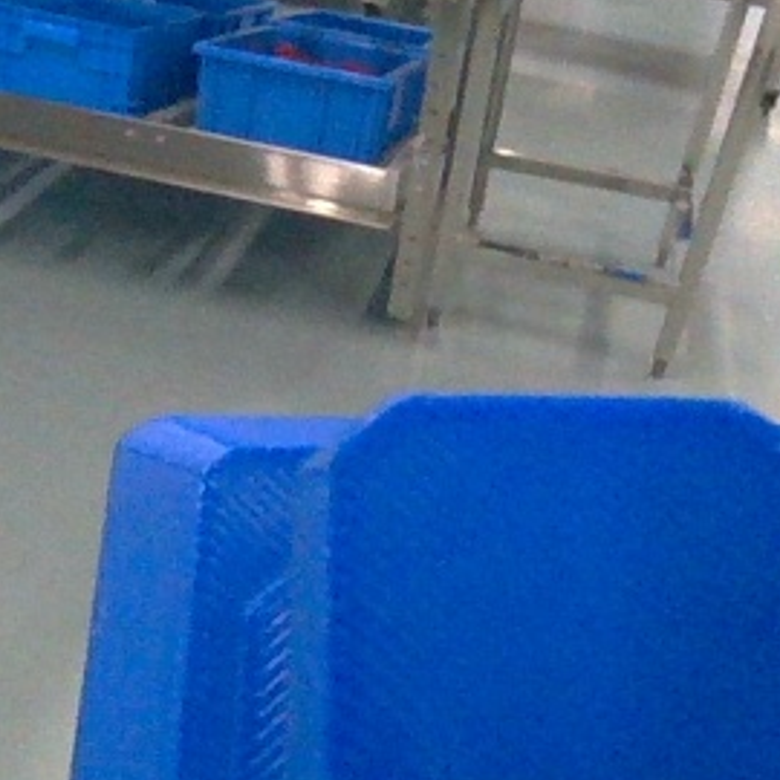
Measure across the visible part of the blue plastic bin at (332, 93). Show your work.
Actual size ≈ 39.7 cm
Endpoints: (199, 67), (412, 109)
Apparent size = √((412 − 199)² + (109 − 67)²) = 217 px
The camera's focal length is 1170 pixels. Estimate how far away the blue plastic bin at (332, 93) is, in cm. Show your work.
Distance = focal length × actual size / apparent size = 1170 × 39.7 / 217 = 214.1 cm
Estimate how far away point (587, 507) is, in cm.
6.2
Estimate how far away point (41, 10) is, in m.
2.11
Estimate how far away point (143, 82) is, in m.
2.17
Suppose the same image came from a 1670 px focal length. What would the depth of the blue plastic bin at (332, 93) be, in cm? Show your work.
Distance = focal length × actual size / apparent size = 1670 × 39.7 / 217 = 305.5 cm
